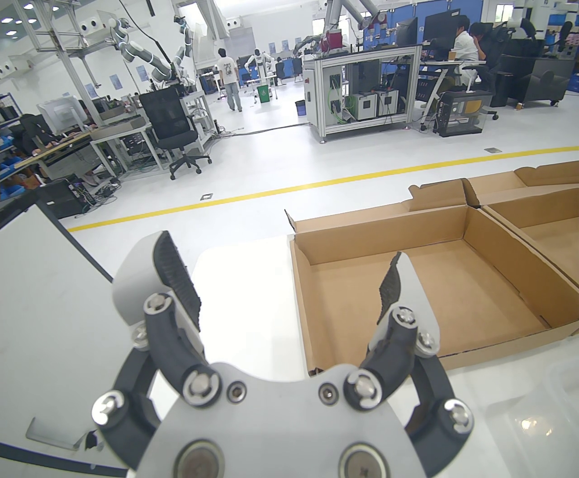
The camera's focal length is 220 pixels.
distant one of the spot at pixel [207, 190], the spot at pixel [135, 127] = the spot at pixel [135, 127]
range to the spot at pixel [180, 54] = 11 ft
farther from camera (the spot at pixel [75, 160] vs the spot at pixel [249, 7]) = the spot at pixel [249, 7]
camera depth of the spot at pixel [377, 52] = 8 ft
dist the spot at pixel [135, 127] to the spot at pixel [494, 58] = 16 ft
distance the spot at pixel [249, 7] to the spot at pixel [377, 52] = 14 ft
